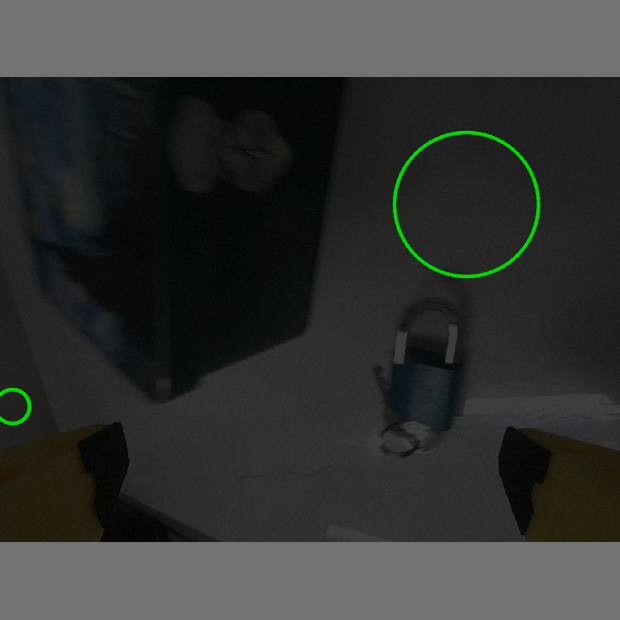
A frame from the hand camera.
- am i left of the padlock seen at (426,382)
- yes
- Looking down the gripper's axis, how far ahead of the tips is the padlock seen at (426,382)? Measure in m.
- ~0.04 m
